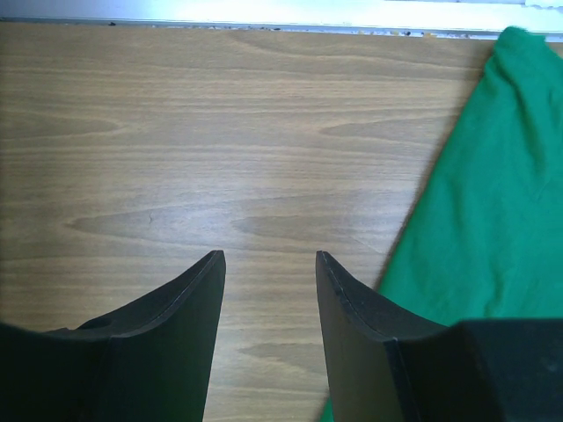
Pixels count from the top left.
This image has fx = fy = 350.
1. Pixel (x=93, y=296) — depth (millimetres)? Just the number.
254
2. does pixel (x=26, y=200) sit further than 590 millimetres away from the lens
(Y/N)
N.
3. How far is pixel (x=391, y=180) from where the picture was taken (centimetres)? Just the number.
25.0
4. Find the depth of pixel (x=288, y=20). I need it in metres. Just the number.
0.247
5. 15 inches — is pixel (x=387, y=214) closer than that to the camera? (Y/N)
Y.
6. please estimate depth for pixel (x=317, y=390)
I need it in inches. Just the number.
10.0
